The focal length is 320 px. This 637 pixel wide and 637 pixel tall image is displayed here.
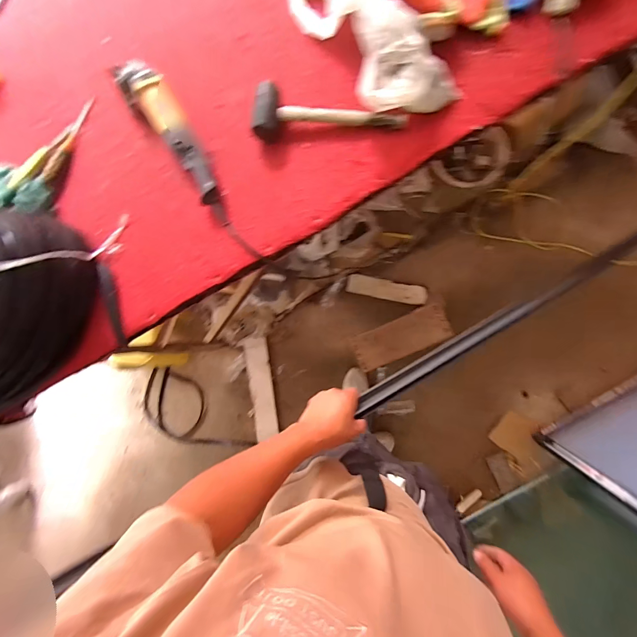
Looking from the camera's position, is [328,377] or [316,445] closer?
[316,445]

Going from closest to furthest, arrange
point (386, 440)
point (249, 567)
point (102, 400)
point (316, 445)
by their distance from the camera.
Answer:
point (249, 567), point (316, 445), point (386, 440), point (102, 400)

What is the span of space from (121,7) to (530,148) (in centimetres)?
127.4

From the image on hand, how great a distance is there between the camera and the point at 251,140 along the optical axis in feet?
2.216

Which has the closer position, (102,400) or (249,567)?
(249,567)

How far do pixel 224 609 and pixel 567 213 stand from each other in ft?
6.305

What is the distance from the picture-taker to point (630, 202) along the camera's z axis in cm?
136.4

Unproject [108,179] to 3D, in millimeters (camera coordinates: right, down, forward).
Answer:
(-481, -319, 727)

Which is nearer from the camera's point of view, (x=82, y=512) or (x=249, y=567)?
(x=249, y=567)

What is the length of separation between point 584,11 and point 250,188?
0.724 meters

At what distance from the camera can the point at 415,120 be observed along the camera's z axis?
2.141 feet

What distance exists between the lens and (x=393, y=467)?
2.221 feet

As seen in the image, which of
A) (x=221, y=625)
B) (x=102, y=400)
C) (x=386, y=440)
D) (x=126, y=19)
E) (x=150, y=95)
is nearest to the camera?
(x=221, y=625)

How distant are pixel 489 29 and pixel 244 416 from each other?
59.23 inches

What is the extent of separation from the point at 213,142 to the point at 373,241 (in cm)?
69.6

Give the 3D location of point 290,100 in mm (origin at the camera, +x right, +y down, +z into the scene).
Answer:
(-61, -474, 691)

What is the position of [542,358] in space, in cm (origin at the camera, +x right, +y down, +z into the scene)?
(91.8, 16.3, 130.3)

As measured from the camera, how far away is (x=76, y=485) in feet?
5.245

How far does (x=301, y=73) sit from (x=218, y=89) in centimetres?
18.3

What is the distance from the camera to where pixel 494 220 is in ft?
4.492

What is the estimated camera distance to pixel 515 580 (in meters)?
0.527

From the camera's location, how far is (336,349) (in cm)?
148.7

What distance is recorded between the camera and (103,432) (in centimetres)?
157.8
